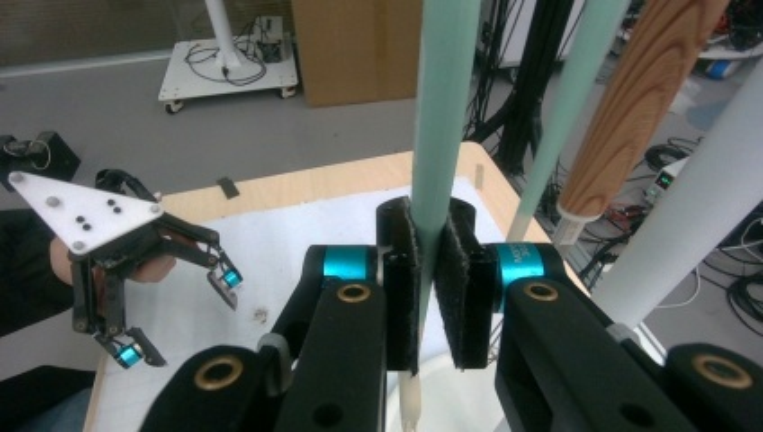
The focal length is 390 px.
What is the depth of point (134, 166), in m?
1.645
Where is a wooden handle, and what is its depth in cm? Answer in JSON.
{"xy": [677, 22], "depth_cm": 11.1}
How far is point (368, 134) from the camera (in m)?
1.795
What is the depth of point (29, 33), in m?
2.087
